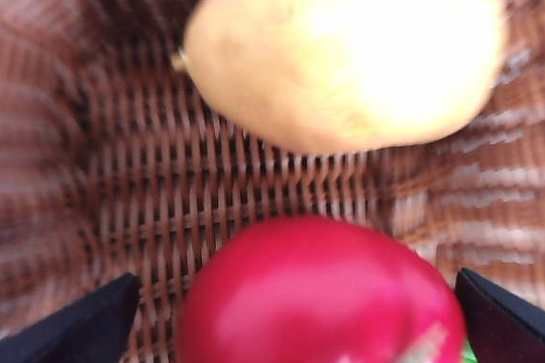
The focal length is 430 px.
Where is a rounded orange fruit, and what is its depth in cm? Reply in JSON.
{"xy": [344, 46], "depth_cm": 10.9}
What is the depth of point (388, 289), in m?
0.100
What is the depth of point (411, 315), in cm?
9.9
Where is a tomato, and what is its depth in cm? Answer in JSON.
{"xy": [320, 316], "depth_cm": 9.4}
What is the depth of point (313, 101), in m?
0.114
